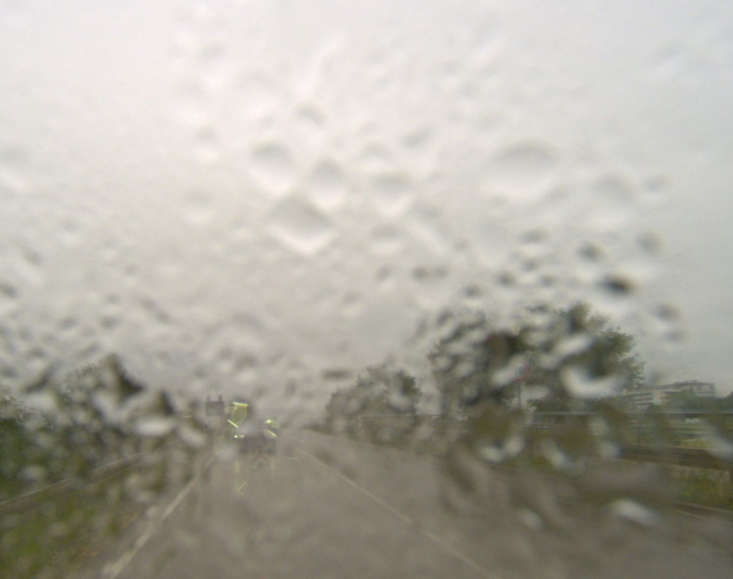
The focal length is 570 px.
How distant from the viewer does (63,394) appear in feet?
79.3

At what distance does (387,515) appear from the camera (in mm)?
8542

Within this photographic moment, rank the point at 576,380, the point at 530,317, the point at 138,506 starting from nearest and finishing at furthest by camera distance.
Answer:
the point at 138,506 → the point at 576,380 → the point at 530,317

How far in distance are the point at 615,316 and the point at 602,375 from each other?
3157mm

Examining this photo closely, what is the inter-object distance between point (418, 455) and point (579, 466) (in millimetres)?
8607

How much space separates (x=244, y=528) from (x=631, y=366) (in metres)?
19.5

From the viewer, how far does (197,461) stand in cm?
1851

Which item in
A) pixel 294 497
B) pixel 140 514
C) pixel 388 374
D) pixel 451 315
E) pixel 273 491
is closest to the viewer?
pixel 140 514

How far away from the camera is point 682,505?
8907 mm

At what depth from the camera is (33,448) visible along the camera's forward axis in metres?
10.4

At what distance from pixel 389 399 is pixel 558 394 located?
28.1m

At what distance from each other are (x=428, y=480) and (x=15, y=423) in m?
9.95

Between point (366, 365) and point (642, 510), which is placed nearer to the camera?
point (642, 510)

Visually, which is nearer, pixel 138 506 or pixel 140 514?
pixel 140 514

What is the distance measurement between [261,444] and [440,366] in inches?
606

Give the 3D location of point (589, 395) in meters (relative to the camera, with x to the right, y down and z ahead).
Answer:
(8.89, 4.49, 24.80)

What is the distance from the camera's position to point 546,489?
11985 millimetres

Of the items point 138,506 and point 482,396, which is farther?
point 482,396

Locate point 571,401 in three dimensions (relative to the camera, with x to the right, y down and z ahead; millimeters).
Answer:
(8240, 4766, 24834)

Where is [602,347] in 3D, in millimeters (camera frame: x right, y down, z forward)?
(9183, 2537, 24782)

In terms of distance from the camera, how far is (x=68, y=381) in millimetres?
26021

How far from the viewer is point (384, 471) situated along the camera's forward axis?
1502 centimetres

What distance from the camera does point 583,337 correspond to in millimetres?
24825
